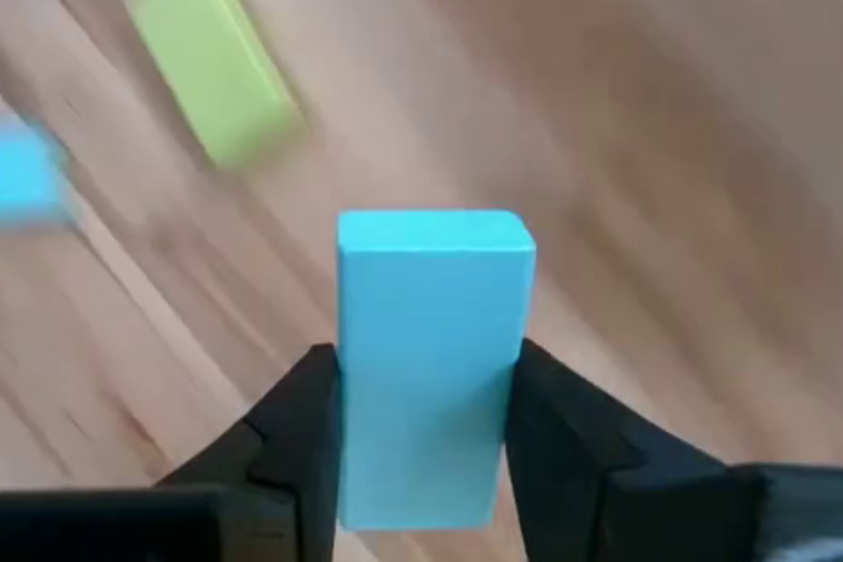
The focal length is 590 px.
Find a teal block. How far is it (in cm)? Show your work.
Position in the image: (434, 266)
Endpoints: (342, 369), (511, 369)
Size in pixels = 511 - 342 = 169 px
Physical size ≈ 2.7 cm
Distance = focal length × physical size / size in pixels = 590 × 2.7 / 169 = 9.4 cm
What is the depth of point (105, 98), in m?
0.207
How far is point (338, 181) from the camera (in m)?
0.183
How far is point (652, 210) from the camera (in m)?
0.156
